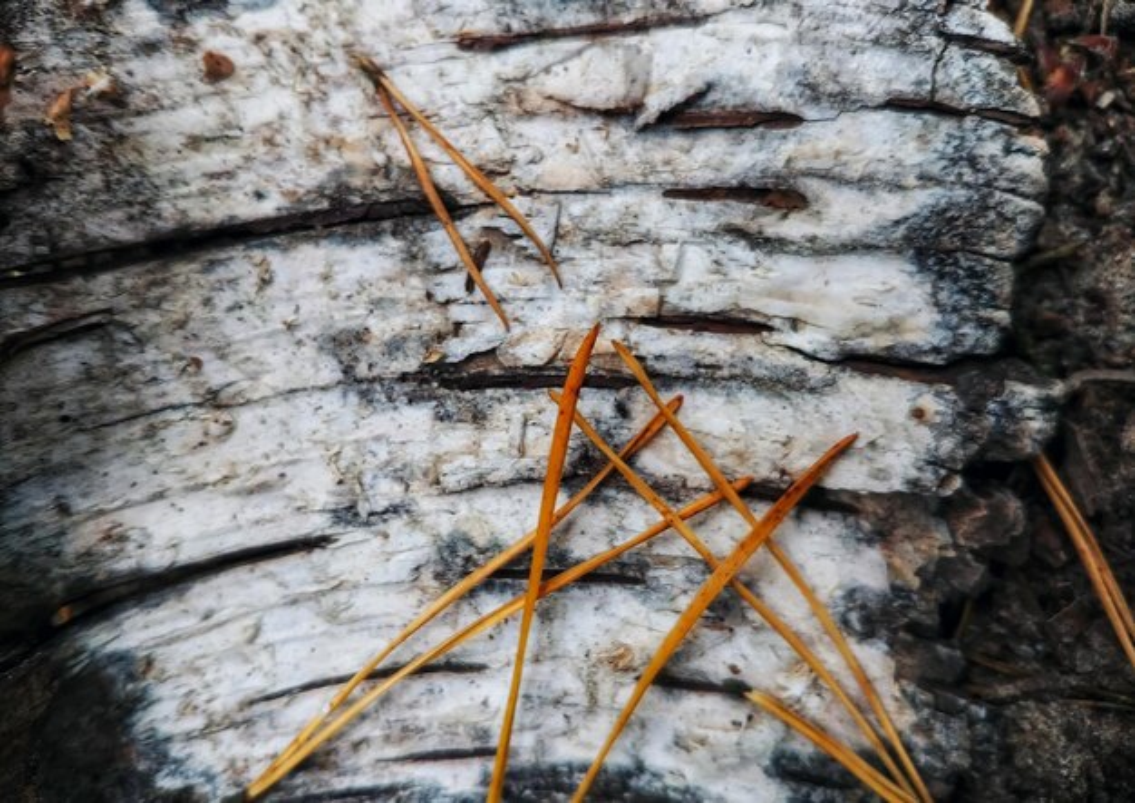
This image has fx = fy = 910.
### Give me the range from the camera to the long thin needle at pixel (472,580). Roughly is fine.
It's roughly 3 inches from the lens.

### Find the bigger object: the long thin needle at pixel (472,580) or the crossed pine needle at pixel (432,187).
The long thin needle is physically larger.

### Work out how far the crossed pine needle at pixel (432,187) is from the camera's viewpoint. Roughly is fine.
3 inches, roughly.

